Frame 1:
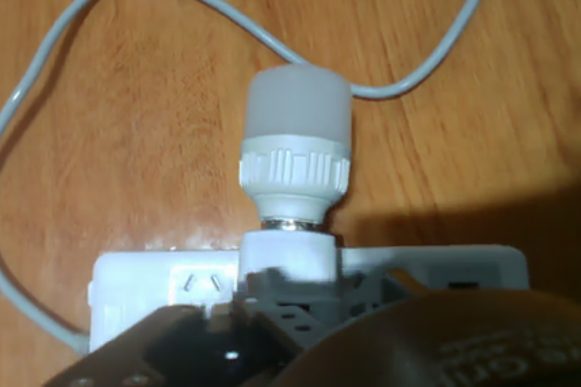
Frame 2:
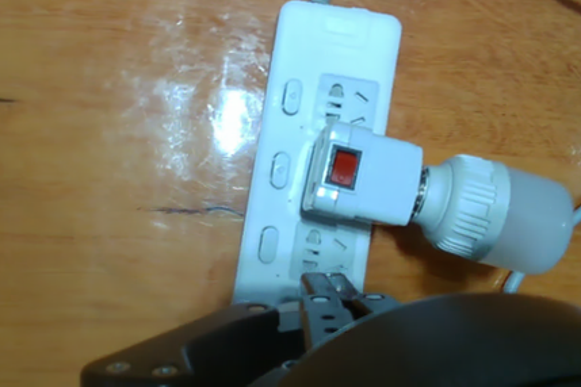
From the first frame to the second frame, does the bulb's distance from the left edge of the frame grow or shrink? grow
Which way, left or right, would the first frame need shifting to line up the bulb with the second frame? right
